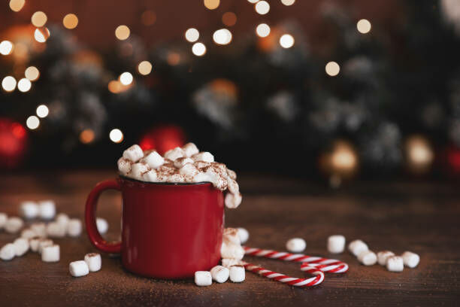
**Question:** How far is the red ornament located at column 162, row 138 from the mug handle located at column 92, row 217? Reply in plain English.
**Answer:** Roughly 419 mm.

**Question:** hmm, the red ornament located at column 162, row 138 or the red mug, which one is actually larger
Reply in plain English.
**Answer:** Looks like the red mug.

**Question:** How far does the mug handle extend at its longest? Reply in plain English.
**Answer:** About 57 mm, I think.

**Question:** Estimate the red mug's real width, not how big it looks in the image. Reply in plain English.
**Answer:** 76 mm or so.

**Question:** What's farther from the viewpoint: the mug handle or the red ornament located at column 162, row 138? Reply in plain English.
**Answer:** The red ornament lies farther out.

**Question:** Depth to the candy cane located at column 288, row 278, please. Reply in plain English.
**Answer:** Close to 618 mm.

